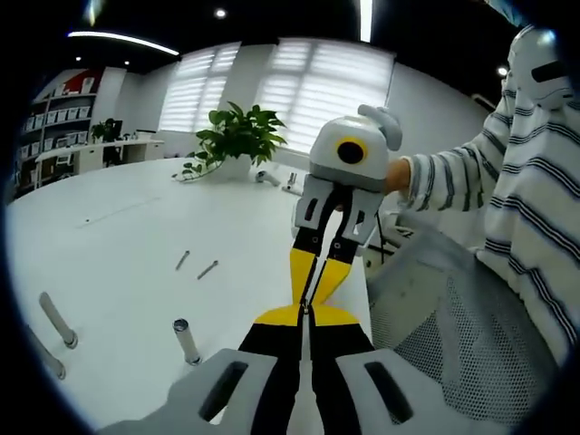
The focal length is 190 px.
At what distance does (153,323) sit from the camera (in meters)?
0.142

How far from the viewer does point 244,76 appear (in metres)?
2.218

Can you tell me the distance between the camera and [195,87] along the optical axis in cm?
242.9

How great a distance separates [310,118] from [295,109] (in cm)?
24.2

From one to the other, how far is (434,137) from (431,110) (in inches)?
14.73

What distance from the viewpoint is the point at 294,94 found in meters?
2.183

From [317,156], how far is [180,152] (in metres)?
3.615

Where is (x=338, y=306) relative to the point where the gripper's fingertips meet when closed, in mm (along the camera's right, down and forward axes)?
(50, 70, 151)

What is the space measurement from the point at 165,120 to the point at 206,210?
12.927 ft

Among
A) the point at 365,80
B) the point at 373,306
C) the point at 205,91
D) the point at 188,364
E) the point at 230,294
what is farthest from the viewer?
the point at 205,91

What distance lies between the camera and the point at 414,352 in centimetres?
17.2

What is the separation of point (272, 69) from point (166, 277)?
2.985m

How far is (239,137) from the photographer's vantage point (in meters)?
0.713

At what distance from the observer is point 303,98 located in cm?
217.8

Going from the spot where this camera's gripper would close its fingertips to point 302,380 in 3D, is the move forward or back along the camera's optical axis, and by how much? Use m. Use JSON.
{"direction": "forward", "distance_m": 0.029}

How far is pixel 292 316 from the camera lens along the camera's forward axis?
93 millimetres

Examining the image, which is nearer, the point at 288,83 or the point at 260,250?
the point at 260,250

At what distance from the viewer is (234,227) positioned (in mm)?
411

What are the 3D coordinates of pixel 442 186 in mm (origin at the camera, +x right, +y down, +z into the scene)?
(208, -53, 228)

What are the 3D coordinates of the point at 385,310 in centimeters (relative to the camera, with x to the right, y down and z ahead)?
(13.6, 14.7, 27.3)

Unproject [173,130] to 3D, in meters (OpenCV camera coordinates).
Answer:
(-2.466, -1.739, 2.726)

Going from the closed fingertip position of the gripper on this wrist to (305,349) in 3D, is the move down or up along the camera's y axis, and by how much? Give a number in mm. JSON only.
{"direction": "down", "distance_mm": 87}

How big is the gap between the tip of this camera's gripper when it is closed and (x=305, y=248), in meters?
0.053

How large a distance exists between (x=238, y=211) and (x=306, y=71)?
2.562 metres

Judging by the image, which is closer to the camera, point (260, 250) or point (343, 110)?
point (260, 250)

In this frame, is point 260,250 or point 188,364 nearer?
point 188,364

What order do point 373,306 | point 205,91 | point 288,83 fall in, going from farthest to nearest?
point 205,91 → point 288,83 → point 373,306
